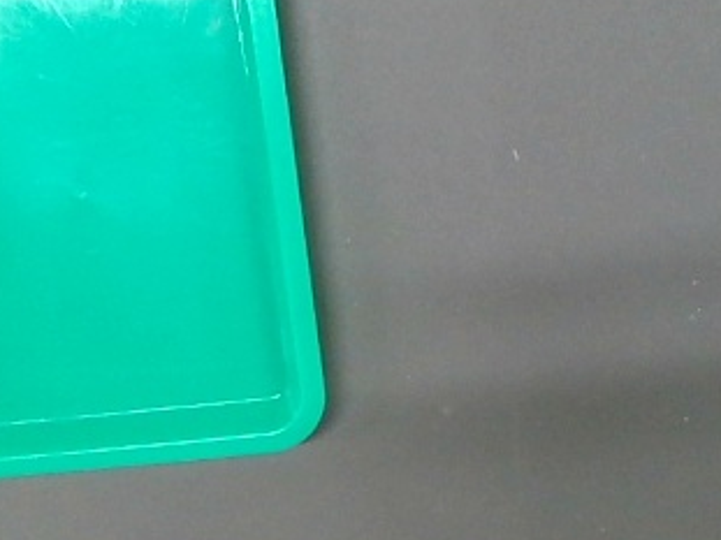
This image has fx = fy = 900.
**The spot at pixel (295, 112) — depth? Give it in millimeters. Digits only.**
522

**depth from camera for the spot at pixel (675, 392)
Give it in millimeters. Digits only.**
555

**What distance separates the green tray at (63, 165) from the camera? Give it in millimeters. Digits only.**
529

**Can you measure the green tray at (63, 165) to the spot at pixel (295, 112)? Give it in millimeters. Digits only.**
141

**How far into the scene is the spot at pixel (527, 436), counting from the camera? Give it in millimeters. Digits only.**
563

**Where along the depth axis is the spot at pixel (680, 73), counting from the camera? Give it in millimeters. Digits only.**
515

